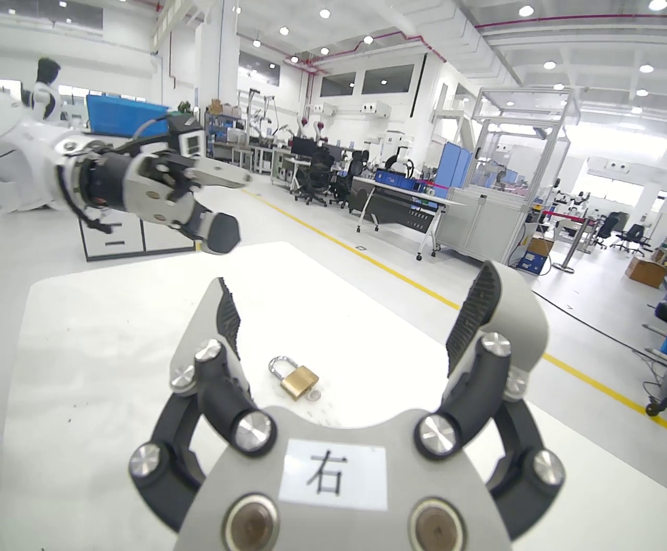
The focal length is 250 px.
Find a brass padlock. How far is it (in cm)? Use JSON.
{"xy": [302, 379], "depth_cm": 35.4}
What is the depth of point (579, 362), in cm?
162.8
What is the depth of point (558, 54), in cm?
375.4
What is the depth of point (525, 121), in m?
2.411
